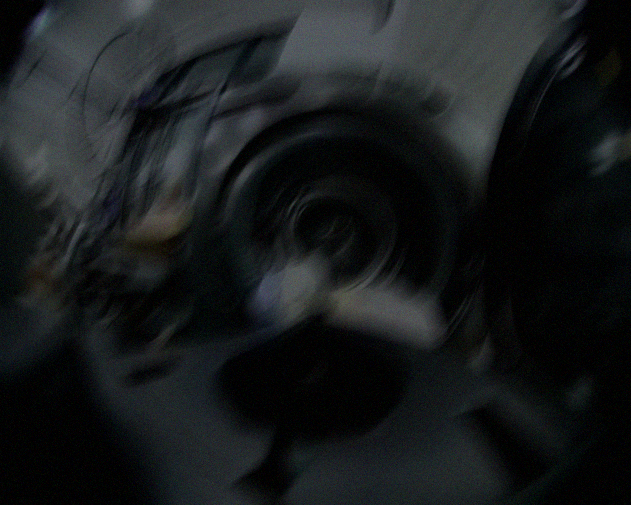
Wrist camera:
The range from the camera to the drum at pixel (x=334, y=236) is 28.1 inches.
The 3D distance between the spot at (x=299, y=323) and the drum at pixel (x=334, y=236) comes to 24.9 inches.
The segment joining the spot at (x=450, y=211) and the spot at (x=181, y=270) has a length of 45.4 inches.
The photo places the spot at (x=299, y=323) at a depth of 4.0 inches.
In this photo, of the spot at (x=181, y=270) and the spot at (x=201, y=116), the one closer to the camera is the spot at (x=181, y=270).
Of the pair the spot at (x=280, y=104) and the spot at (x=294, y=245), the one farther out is the spot at (x=294, y=245).
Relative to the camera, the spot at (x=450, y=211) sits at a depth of 8.8 inches.
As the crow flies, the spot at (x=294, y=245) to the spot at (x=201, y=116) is 87.9 inches.
